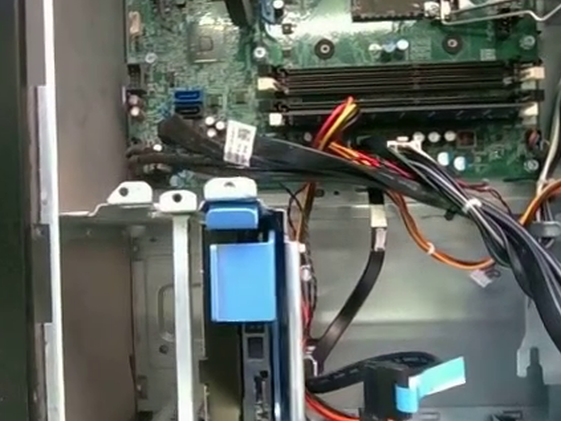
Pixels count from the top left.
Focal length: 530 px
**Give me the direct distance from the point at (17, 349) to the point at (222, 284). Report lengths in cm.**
about 6.7 centimetres

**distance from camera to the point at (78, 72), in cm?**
about 24.8 centimetres

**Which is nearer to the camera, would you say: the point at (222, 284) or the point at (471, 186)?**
the point at (222, 284)

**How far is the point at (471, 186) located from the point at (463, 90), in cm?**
about 5.5 centimetres

